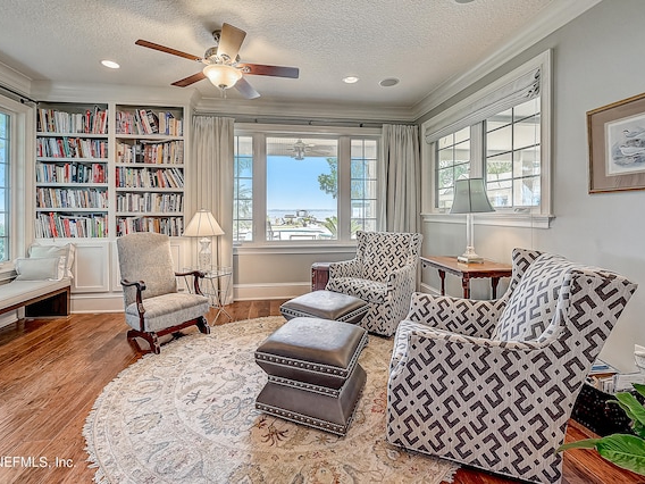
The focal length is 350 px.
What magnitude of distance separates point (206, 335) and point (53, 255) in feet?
6.89

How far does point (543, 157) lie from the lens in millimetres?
2719

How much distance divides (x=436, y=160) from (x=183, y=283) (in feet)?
11.9

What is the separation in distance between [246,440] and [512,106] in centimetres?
325

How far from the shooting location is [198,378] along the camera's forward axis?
2429 millimetres

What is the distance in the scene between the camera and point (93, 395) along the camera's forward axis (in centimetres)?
219

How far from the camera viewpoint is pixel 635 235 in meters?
2.06

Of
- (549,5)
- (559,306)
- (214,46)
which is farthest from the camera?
(214,46)

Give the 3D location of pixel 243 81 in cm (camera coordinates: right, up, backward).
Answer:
(-67, 137, -294)

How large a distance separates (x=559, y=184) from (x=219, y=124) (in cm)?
372

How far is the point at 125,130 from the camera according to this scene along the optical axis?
13.5 feet

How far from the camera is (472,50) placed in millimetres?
3221

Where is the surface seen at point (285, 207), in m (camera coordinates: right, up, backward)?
(-0.52, 0.48, -4.82)

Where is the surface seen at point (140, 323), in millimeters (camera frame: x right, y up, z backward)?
(-1530, -680, -2871)

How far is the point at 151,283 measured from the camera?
328 centimetres

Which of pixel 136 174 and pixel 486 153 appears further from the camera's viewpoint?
pixel 136 174

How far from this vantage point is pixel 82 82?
3891 mm

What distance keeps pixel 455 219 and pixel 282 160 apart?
93.7 inches

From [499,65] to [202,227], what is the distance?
3342mm

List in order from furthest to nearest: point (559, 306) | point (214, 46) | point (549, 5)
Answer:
point (214, 46) → point (549, 5) → point (559, 306)

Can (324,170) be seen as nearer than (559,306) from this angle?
No

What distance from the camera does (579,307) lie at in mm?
1369

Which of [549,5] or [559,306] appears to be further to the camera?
[549,5]
